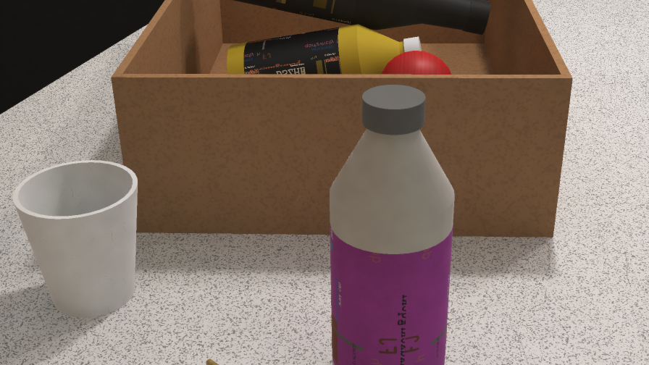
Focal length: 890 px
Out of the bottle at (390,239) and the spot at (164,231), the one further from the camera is the spot at (164,231).
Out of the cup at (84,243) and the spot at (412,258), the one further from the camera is the cup at (84,243).
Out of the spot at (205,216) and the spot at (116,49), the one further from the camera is the spot at (116,49).
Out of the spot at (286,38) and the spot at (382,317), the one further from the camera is the spot at (286,38).
